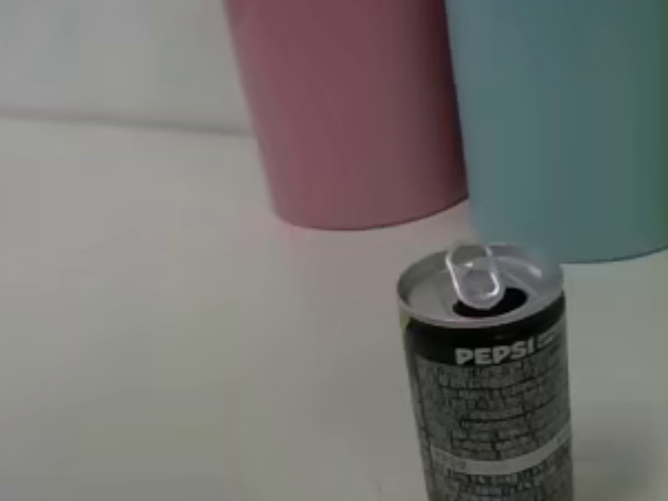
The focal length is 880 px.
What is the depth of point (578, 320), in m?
0.453
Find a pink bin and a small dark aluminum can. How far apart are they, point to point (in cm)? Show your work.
Pink bin: at (334, 29), depth ≈ 50.9 cm
Small dark aluminum can: at (489, 406), depth ≈ 26.4 cm
Gap across the image ≈ 22.7 cm
Depth gap = 50.9 - 26.4 = 24.5 cm
Distance = sqrt(gap across the image^2 + depth gap^2) = sqrt(22.7^2 + 24.5^2) = 33.4 cm
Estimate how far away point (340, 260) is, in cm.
54.8
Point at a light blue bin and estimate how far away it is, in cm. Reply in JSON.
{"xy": [582, 27], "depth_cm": 43.3}
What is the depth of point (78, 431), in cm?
41.3
